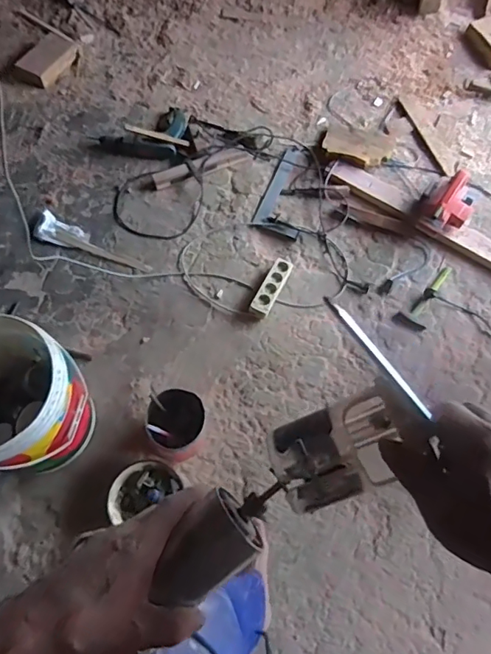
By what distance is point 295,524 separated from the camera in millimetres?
1279

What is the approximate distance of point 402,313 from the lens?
5.020 feet

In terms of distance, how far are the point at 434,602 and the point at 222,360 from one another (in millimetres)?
803

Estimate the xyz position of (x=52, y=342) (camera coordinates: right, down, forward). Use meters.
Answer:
(-0.417, 0.034, 1.101)

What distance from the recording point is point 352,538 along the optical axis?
1.272m

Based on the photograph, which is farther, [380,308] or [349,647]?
[380,308]

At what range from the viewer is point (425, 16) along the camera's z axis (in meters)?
1.967

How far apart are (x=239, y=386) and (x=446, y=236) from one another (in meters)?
0.794

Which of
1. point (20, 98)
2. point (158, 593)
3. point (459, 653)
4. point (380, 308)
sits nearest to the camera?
point (158, 593)

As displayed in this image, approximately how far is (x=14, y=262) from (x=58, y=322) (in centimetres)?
25.0

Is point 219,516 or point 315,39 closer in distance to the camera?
point 219,516

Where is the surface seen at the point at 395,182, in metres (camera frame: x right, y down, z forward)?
(0.499, -0.482, 1.695)

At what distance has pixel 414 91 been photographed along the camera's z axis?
1875mm

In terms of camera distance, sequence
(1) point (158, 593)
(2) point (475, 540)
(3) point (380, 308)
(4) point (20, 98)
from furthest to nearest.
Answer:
(4) point (20, 98) → (3) point (380, 308) → (1) point (158, 593) → (2) point (475, 540)

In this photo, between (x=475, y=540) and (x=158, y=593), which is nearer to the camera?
(x=475, y=540)

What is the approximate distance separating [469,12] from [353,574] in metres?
2.067

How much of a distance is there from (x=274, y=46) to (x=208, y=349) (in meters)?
1.269

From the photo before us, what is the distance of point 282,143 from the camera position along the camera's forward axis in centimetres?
177.9

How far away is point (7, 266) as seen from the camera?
153.9cm

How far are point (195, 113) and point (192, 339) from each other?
873mm

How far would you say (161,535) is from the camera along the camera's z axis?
1.284ft

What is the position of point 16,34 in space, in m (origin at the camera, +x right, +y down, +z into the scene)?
(-0.865, -1.105, 1.925)

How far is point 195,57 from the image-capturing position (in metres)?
1.920
